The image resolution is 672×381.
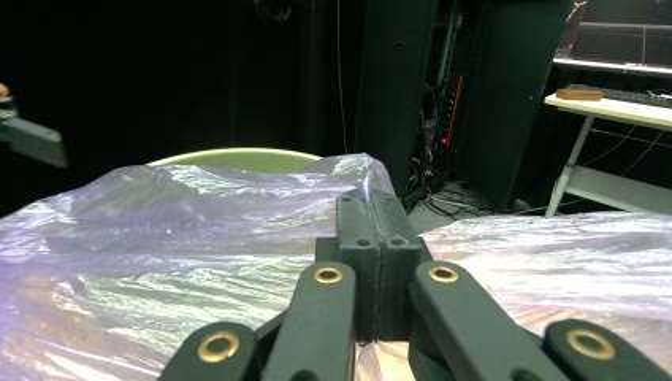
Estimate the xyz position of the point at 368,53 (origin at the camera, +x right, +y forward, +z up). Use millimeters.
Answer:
(159, 1648, 657)

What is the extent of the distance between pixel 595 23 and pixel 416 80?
2.558ft

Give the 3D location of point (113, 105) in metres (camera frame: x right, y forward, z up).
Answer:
(-0.742, 1.145, 0.284)

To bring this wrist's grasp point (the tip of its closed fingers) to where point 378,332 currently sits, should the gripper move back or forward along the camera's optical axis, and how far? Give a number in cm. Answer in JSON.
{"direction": "back", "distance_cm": 2.9}

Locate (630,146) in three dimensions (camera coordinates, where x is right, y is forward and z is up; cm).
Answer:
(136.6, 158.5, 20.2)

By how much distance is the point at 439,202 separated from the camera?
2.036 m

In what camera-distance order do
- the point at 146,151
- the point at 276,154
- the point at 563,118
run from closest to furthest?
the point at 276,154 → the point at 146,151 → the point at 563,118

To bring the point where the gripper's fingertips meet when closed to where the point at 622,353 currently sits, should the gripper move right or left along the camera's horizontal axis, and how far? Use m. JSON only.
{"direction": "right", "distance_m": 0.034}

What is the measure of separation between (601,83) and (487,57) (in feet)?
1.702

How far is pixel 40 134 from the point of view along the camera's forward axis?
229 mm

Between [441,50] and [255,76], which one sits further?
[441,50]

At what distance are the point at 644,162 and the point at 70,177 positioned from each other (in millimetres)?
2345

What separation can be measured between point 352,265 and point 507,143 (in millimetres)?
1828

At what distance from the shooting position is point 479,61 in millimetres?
1838

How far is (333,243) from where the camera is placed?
0.311ft

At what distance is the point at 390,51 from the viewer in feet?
5.206

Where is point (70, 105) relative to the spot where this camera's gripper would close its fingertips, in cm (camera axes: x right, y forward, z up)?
(-83.6, 95.6, 27.2)

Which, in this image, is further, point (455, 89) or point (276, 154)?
point (455, 89)

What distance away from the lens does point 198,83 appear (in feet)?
4.295

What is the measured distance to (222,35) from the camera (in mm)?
1302

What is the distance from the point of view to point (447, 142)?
2120 millimetres

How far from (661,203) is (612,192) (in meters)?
0.175

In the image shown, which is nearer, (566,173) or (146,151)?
(146,151)

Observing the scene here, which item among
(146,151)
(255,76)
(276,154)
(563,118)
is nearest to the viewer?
(276,154)

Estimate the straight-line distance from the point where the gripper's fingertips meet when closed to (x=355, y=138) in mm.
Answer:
1752

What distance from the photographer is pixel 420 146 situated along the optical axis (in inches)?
77.31

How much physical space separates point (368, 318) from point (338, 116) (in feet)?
5.498
